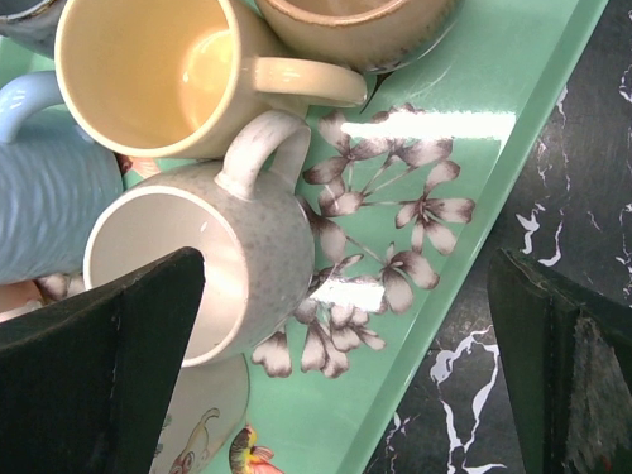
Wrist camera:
Q: Suppose a robot must pull the off-white cup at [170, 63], not push it, so it lines up with the image centre. Which side of the off-white cup should the gripper hold, left or right?
A: right
Q: Would the off-white cup be on the left or right hand side of a person looking over the camera's shoulder?
A: left
